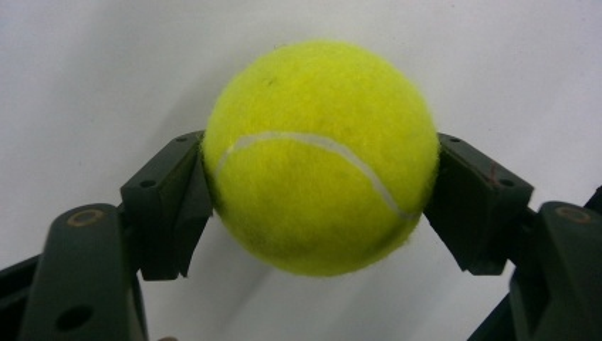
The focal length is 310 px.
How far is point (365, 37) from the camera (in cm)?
12.2
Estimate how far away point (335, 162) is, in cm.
7.3
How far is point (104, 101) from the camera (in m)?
0.112
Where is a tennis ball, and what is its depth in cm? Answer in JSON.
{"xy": [320, 145], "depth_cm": 7.2}
